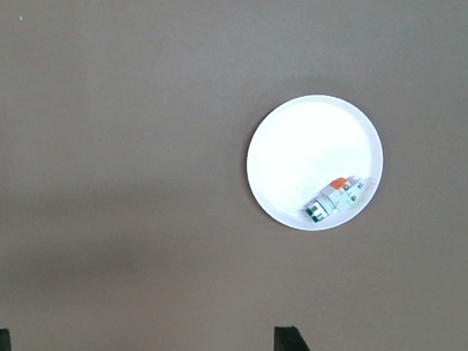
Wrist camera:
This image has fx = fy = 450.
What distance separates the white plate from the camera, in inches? About 24.2 inches.
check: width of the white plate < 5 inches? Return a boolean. False
